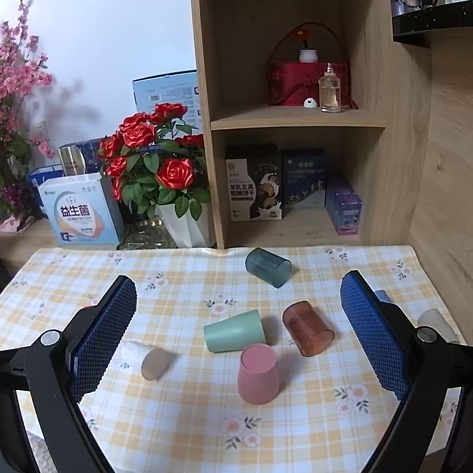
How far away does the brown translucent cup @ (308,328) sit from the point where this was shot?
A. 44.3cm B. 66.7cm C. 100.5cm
A. 44.3cm
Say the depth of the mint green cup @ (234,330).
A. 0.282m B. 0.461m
B. 0.461m
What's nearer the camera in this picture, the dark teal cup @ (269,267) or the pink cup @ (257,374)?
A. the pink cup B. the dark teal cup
A. the pink cup
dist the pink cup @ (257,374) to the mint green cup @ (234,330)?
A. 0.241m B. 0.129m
B. 0.129m
